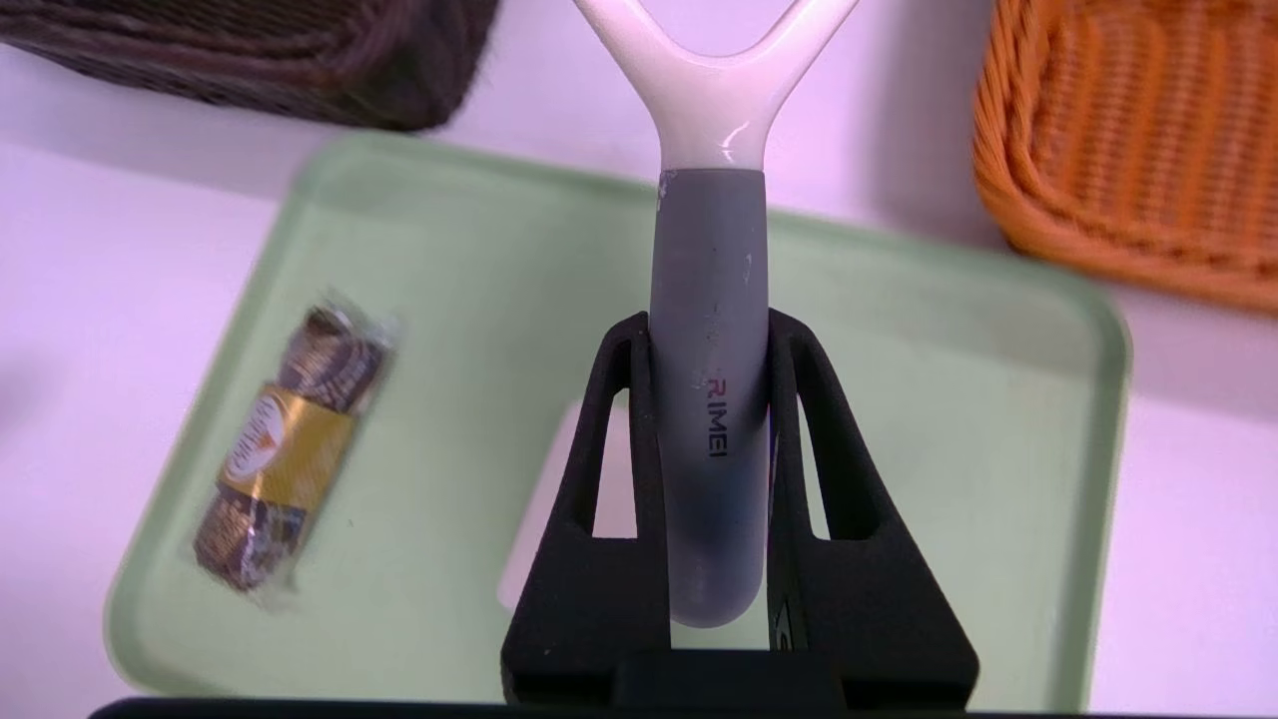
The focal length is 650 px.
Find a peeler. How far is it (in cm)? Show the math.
Position in the image: (709, 330)
Opposite edges: (716, 57), (716, 626)
Span in the image = 626 - 57 = 569 px
Physical span ~ 10.0 cm
Distance = focal length * physical span / span in the image = 650 * 10.0 / 569 = 11.4 cm
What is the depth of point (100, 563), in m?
0.295
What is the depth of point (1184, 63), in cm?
27.9
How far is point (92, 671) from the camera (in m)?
0.283
